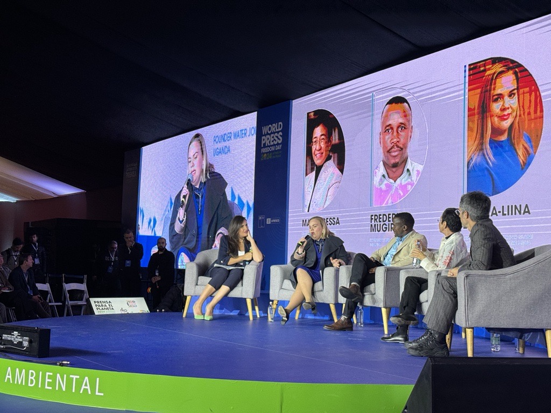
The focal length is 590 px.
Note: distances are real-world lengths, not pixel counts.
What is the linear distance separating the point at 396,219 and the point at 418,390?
3.86 m

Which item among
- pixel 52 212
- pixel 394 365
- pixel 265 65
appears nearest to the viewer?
pixel 394 365

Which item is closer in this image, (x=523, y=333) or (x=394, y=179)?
(x=523, y=333)

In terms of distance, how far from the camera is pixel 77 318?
6270mm

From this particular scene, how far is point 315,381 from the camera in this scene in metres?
2.70

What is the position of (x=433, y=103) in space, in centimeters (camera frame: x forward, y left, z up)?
(592, -160, 104)

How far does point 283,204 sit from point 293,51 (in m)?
2.05

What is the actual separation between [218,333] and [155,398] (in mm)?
2397

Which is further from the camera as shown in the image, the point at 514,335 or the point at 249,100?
the point at 249,100

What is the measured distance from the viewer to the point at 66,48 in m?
7.93

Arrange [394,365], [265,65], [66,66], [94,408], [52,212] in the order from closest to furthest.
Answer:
[94,408], [394,365], [265,65], [66,66], [52,212]

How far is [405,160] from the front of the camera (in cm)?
618

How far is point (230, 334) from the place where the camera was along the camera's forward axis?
191 inches

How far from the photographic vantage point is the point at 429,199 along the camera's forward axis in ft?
19.3

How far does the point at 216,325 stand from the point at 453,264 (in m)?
2.48

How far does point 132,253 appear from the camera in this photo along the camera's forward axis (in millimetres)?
9859

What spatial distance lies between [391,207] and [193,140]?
4.59m

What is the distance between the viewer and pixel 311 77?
23.3 ft

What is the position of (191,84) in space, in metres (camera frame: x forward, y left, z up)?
(8.27, 1.18, 1.72)

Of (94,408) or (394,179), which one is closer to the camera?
(94,408)

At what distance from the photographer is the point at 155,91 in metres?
8.86

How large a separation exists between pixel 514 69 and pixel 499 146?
0.69 m

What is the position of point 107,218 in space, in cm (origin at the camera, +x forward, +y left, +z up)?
(1508, 432, -31)
